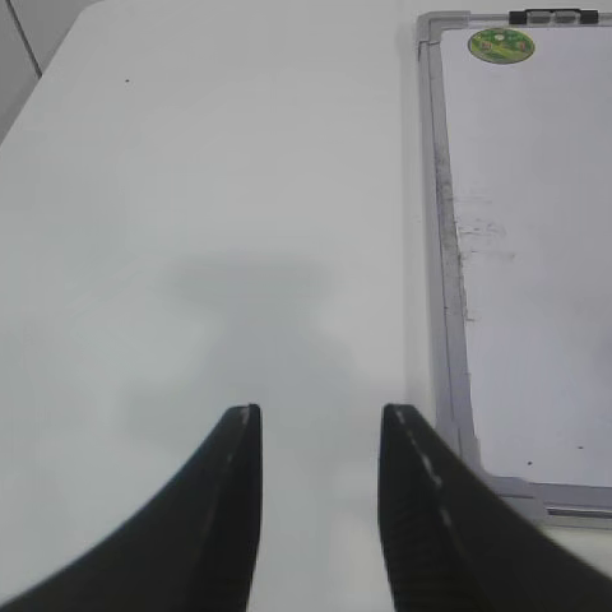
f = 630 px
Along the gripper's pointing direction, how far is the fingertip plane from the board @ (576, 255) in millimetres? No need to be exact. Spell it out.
two hundred seventy-five millimetres
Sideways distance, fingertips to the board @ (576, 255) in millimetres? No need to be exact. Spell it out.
right: one hundred sixty-two millimetres
